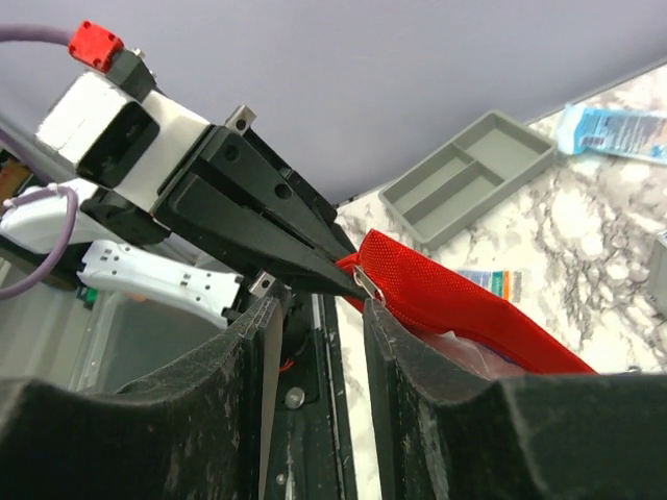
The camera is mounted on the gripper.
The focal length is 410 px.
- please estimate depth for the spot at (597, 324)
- Around 18 in.
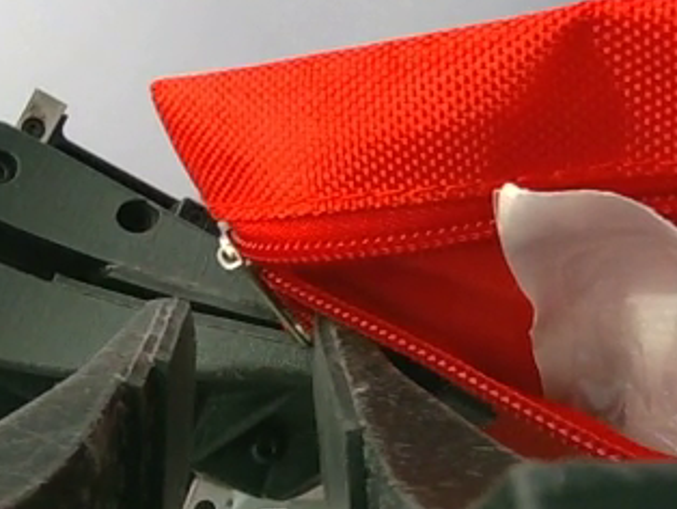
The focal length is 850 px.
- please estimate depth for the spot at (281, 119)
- Around 5 in.
